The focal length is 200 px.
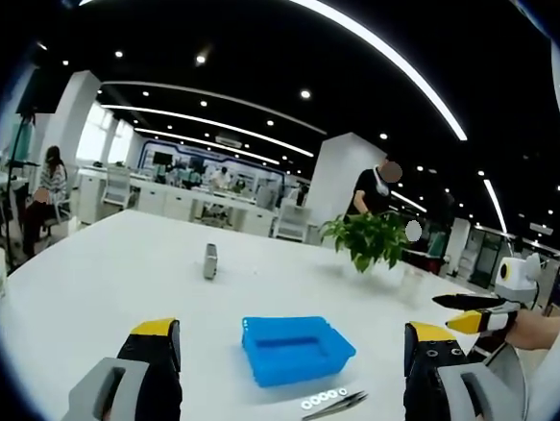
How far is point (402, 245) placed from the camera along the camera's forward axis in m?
0.718

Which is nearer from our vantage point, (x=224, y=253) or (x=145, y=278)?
(x=145, y=278)

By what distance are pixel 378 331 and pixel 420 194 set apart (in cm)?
507.0

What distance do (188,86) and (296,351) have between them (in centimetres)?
417.3

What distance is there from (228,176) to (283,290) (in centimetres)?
521.4

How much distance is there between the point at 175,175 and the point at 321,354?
18.441 ft

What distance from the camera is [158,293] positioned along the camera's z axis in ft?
1.184

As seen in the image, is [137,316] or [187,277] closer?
[137,316]

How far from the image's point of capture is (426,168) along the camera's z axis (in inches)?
131.19

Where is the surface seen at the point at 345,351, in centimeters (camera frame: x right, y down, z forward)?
(10.8, 23.9, 27.1)

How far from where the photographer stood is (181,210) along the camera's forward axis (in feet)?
8.185

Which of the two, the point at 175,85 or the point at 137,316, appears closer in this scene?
the point at 137,316

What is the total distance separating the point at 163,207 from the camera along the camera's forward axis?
2.403 metres

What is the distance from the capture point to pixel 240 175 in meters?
5.545

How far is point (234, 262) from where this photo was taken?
2.268ft

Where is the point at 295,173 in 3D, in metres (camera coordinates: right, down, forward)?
(0.432, -1.059, 5.728)

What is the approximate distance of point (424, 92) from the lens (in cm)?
130.6

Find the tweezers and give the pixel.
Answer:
(336, 405)
